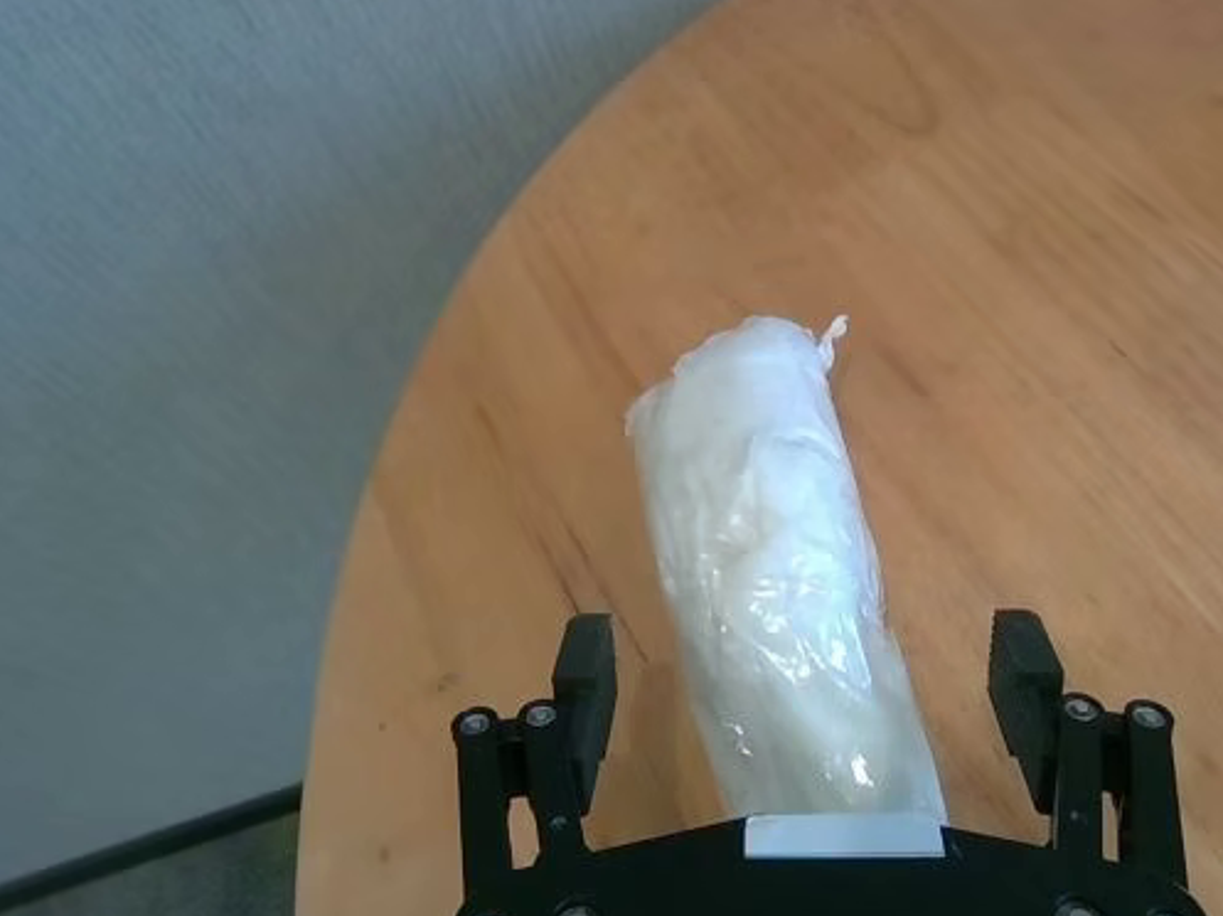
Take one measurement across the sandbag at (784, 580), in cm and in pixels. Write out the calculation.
True size ~ 4.2 cm
Edges: (667, 605), (876, 562)
Apparent size = sqrt((876 - 667)**2 + (605 - 562)**2) = 213 px
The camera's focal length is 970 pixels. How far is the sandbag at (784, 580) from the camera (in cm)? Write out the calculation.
Depth = focal length * true size / apparent size = 970 * 4.2 / 213 = 19.1 cm
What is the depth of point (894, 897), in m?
0.097
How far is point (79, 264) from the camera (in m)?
0.406
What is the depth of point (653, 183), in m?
0.308
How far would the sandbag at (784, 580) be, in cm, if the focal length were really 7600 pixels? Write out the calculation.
Depth = focal length * true size / apparent size = 7600 * 4.2 / 213 = 149.9 cm
